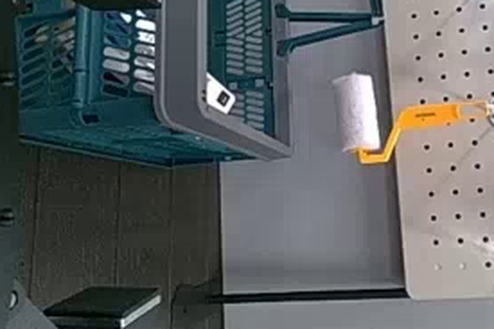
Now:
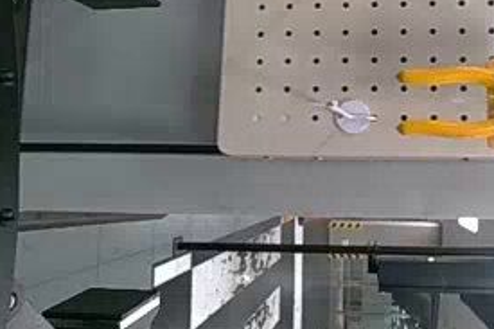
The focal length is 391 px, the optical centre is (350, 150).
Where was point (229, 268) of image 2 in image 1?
hidden
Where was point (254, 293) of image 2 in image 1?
out of view
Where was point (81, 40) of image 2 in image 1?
[266, 197]
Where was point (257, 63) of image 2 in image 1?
[432, 220]
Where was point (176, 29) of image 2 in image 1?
[347, 184]
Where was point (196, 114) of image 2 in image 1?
[374, 257]
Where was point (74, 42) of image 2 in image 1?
[261, 199]
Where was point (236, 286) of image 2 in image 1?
hidden
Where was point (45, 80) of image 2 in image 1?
[240, 232]
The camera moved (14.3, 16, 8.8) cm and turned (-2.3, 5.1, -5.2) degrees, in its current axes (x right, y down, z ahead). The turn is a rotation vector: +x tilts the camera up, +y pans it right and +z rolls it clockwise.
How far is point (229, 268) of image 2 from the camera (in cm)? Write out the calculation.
Same point in image 1: hidden, so can't triangulate
Depth ≈ 212.5 cm
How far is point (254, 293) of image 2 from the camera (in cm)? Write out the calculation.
Same point in image 1: out of view, so can't triangulate
Depth ≈ 242.0 cm
